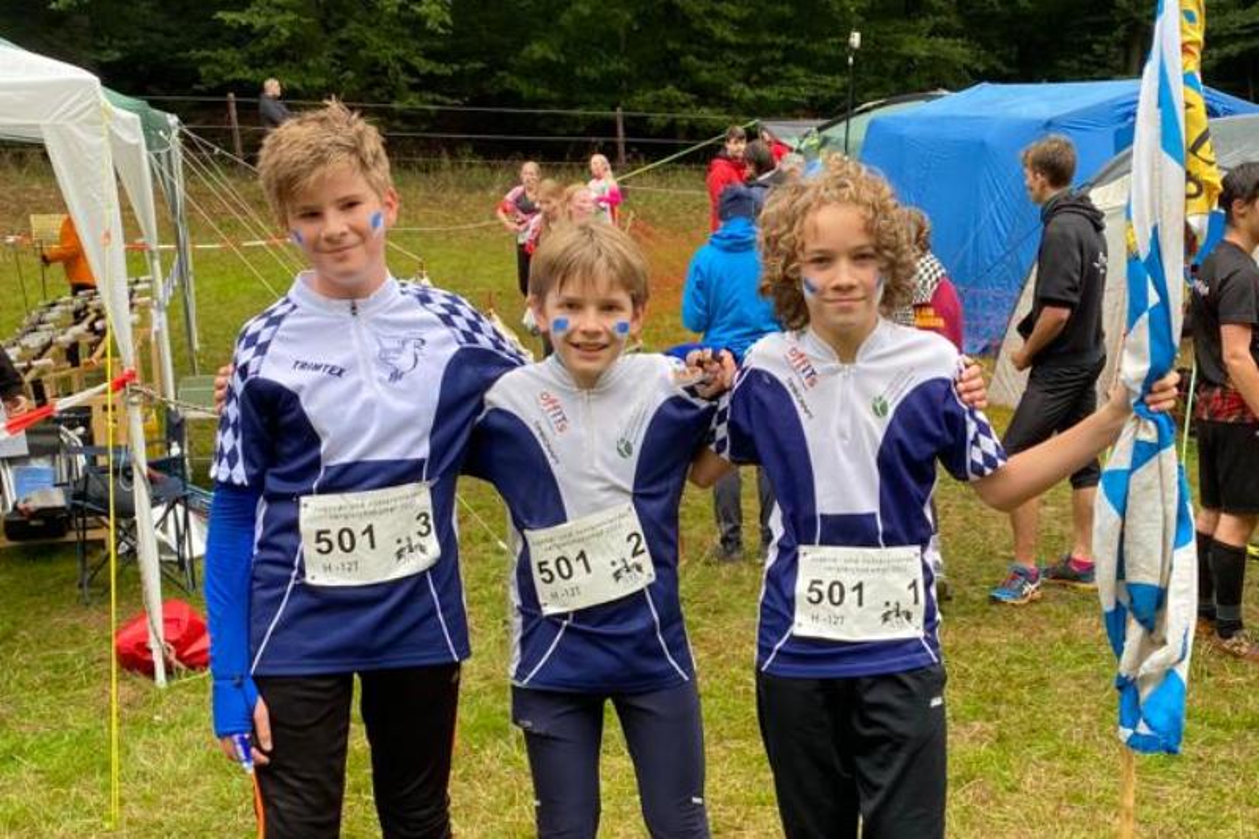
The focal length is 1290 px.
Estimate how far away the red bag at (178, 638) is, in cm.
475.0
